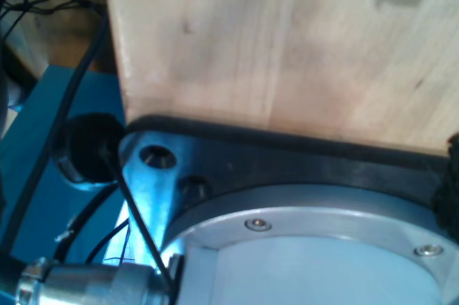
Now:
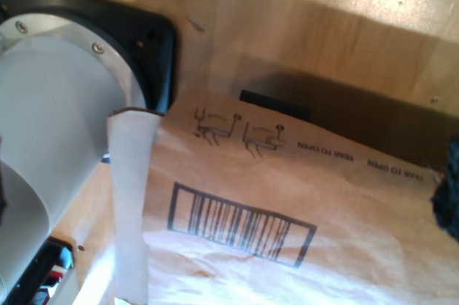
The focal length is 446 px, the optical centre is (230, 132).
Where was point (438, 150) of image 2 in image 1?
out of view
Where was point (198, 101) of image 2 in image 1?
out of view
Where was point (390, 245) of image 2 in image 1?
out of view
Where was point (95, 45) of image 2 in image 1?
[428, 248]
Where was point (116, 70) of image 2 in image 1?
[452, 280]
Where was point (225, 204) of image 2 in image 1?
out of view
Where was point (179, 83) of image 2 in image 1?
out of view
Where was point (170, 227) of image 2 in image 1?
out of view
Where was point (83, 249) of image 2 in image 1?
out of view
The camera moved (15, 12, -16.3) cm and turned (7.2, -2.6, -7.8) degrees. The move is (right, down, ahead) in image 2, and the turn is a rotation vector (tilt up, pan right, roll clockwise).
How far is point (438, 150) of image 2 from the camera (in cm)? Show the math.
In image 1: out of view, so can't triangulate
Depth by eye ≈ 29.8 cm
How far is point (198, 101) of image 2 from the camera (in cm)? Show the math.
In image 1: out of view, so can't triangulate
Depth by eye ≈ 22.3 cm
